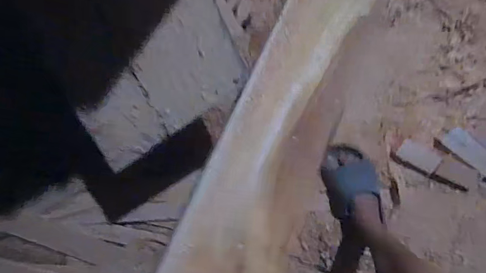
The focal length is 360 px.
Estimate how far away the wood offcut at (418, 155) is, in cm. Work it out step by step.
Edges: (398, 147), (438, 166)
Real span ~ 10.8 cm
Apparent span = sqrt((438 - 398)**2 + (166 - 147)**2) = 44 px
Depth = focal length * real span / apparent span = 360 * 10.8 / 44 = 88.4 cm
